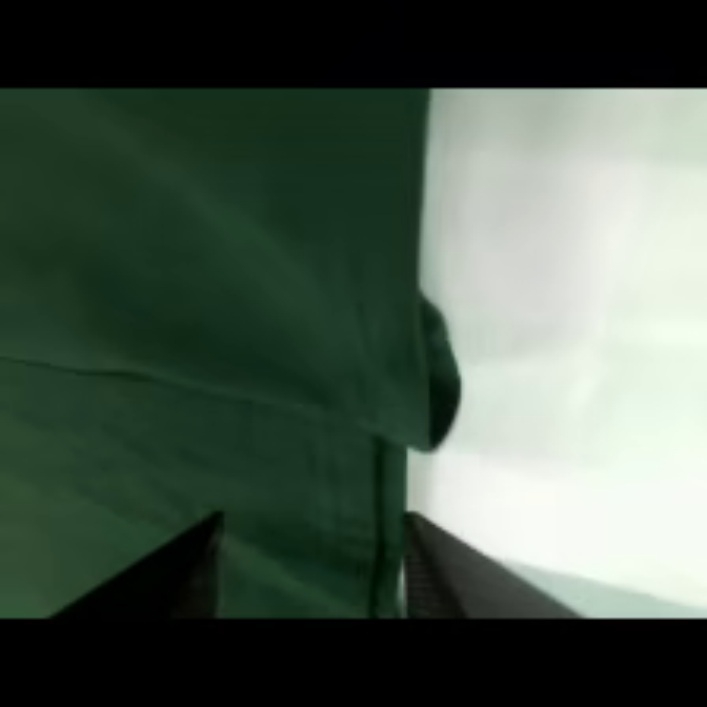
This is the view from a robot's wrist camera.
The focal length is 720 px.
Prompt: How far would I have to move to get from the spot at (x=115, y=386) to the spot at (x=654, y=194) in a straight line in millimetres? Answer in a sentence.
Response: The distance separating the spot at (x=115, y=386) and the spot at (x=654, y=194) is roughly 181 mm.

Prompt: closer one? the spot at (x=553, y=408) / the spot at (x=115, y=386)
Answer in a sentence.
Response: Between the spot at (x=553, y=408) and the spot at (x=115, y=386), the one that comes first in depth is the spot at (x=553, y=408).

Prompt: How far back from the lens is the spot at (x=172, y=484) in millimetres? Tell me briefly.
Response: The depth of the spot at (x=172, y=484) is 280 mm.

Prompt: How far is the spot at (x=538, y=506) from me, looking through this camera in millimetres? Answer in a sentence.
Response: Seen from the camera, the spot at (x=538, y=506) lies at a depth of 214 mm.

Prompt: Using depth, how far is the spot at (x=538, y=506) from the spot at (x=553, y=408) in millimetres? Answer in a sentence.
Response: The distance separating the spot at (x=538, y=506) and the spot at (x=553, y=408) is roughly 37 mm.

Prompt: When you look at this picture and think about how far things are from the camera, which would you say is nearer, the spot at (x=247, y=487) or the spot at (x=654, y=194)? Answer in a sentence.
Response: Measured from the camera, the closer of the spot at (x=247, y=487) and the spot at (x=654, y=194) is the spot at (x=654, y=194).

